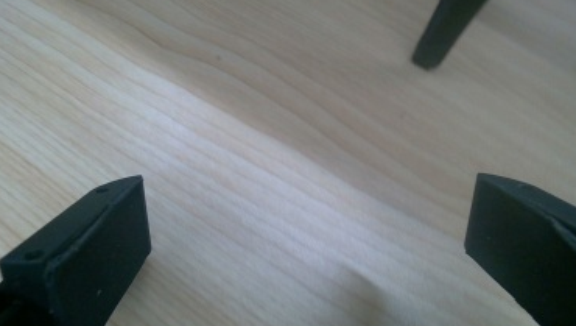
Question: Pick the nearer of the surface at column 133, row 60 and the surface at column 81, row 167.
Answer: surface at column 81, row 167

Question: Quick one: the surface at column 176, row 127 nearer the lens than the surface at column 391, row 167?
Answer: Yes.

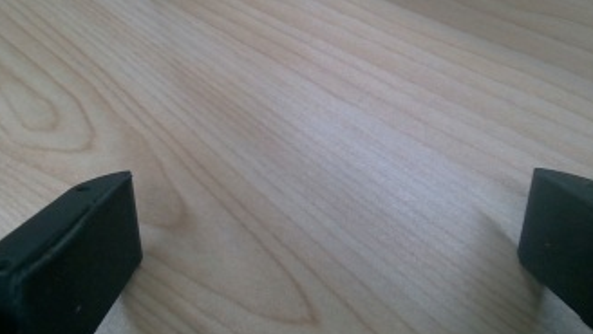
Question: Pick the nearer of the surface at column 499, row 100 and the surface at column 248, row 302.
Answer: surface at column 248, row 302

